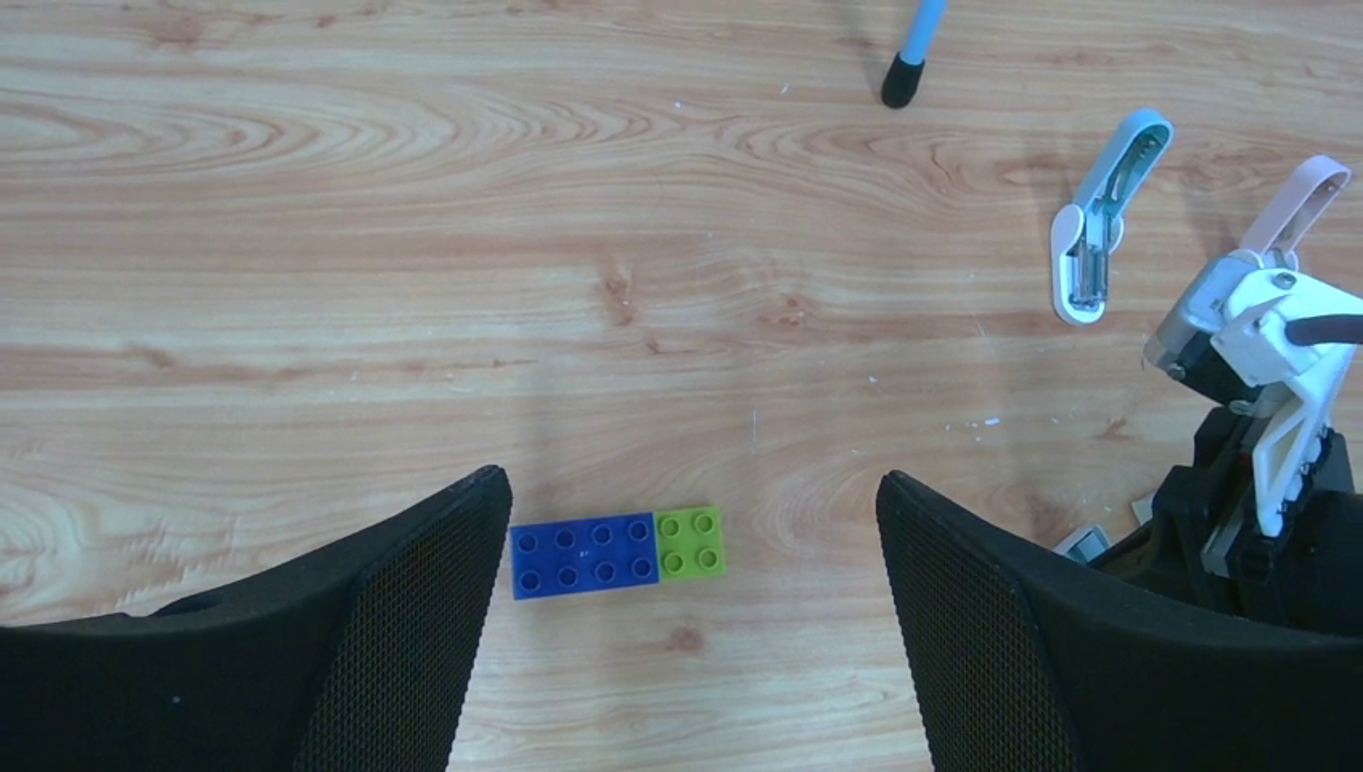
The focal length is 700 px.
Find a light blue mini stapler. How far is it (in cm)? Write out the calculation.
Pixel: (1085, 225)
Opposite edges: (1059, 315), (1140, 109)
Size in pixels = sqrt((1140 - 1059)**2 + (315 - 109)**2) = 221 px
Actual size ~ 11.1 cm
Distance = focal length * actual size / size in pixels = 700 * 11.1 / 221 = 35.2 cm
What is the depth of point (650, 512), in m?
0.32
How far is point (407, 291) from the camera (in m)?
0.34
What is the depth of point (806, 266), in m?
0.37
